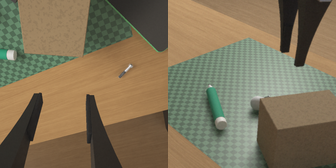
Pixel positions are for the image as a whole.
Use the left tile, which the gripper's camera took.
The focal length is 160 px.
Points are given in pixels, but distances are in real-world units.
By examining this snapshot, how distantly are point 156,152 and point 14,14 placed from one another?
78.64 inches

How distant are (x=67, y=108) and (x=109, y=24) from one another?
21.9cm

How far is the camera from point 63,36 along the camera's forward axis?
0.630 feet

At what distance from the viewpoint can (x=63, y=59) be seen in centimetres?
30.9

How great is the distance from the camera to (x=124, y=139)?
5.402 feet

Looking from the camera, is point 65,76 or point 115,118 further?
point 115,118

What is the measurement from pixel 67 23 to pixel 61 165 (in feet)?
6.904

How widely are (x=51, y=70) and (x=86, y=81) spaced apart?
0.077 metres

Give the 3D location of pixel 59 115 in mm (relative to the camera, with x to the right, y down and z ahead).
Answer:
(-63, 82, 415)

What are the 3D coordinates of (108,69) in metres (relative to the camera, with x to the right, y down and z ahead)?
(0.049, -0.029, 0.329)

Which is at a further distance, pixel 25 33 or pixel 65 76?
pixel 65 76

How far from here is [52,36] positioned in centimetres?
19.1

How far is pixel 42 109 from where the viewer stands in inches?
15.64

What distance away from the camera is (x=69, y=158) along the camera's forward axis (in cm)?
187.5

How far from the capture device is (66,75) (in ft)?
1.093

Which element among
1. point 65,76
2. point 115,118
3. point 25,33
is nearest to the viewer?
point 25,33

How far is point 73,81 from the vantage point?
0.346 metres
